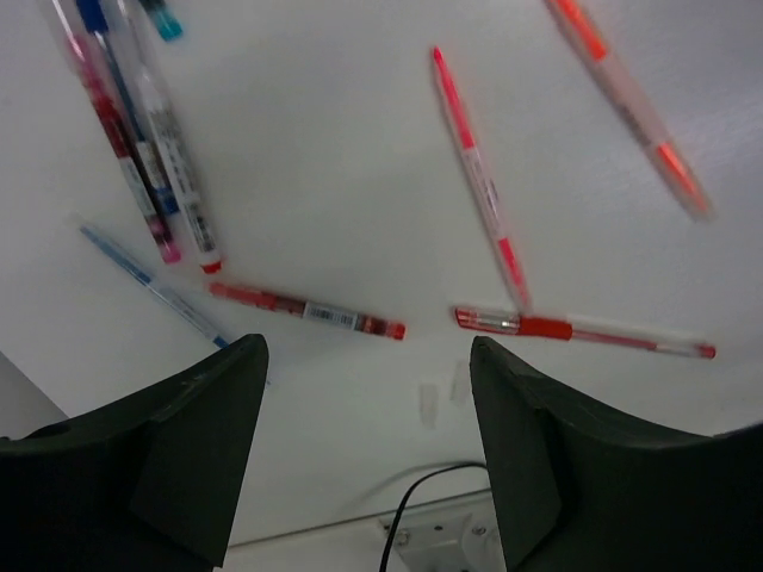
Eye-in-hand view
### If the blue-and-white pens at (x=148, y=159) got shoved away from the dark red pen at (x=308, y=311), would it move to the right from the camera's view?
no

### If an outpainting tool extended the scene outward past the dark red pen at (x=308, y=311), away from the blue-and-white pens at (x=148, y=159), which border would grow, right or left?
right

